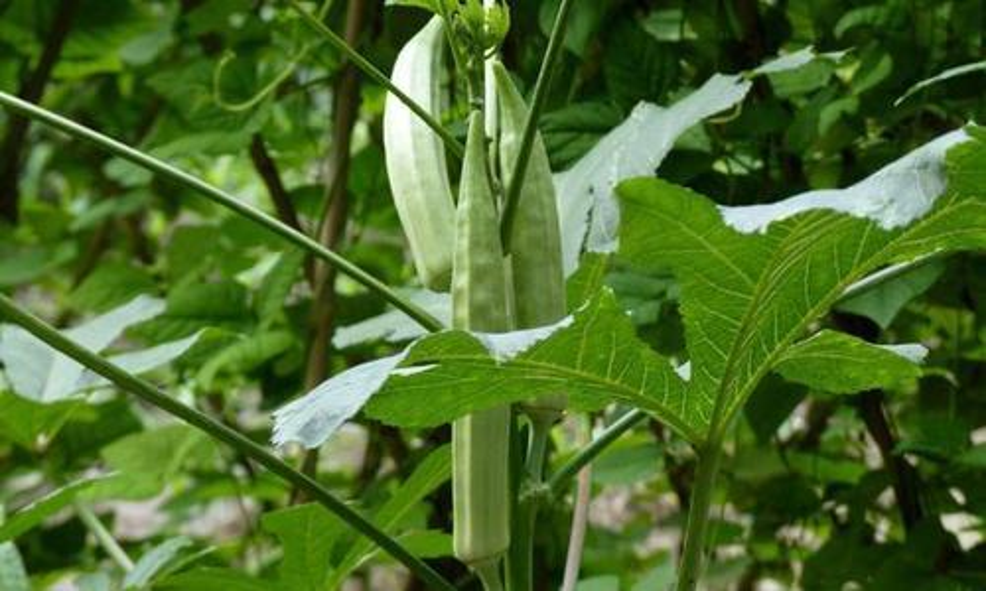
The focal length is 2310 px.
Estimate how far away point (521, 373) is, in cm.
81.8
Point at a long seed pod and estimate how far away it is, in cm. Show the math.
Location: (480, 316)
Edge pixels: (476, 111), (484, 576)
Apparent size = √((484 − 476)² + (576 − 111)²) = 465 px
True size ≈ 17.8 cm
Distance = focal length × true size / apparent size = 2310 × 17.8 / 465 = 88.4 cm
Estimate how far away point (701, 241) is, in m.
0.82
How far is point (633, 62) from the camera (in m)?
1.23
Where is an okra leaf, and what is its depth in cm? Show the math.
Location: (495, 379)
Edge pixels: (275, 414), (665, 359)
Apparent size = √((665 − 275)² + (414 − 359)²) = 394 px
True size ≈ 14.0 cm
Distance = focal length × true size / apparent size = 2310 × 14.0 / 394 = 82.1 cm
